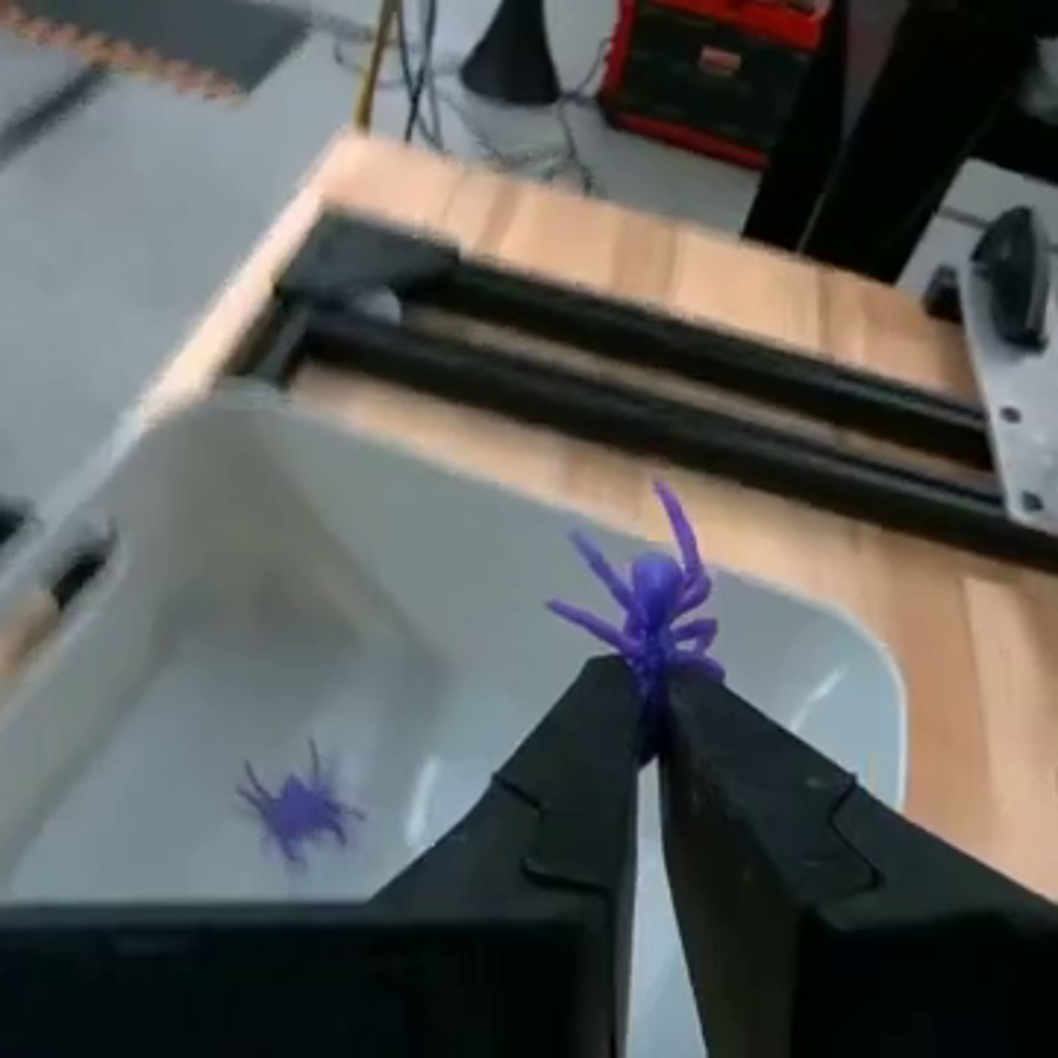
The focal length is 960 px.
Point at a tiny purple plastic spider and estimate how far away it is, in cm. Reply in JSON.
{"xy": [301, 812], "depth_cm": 25.3}
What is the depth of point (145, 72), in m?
2.150
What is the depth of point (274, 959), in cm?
3.5
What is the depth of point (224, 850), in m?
0.243
